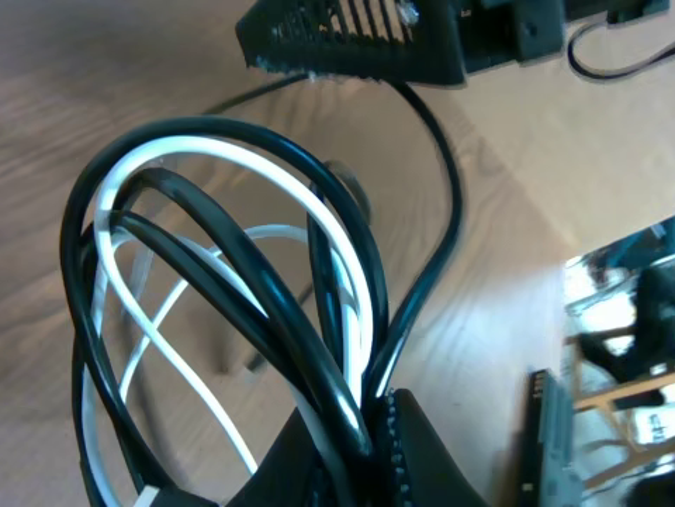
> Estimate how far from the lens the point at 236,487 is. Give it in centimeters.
27.3 cm.
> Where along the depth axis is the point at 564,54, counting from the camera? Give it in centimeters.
64.3 cm.
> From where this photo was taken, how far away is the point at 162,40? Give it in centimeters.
38.8 cm.
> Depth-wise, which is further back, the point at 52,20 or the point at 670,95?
The point at 670,95.
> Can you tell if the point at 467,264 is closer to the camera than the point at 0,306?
No.
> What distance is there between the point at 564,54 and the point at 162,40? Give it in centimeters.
55.1 cm.
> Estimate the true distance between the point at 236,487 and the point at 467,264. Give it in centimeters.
38.2 cm.
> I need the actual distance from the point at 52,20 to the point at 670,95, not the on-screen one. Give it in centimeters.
73.0 cm.
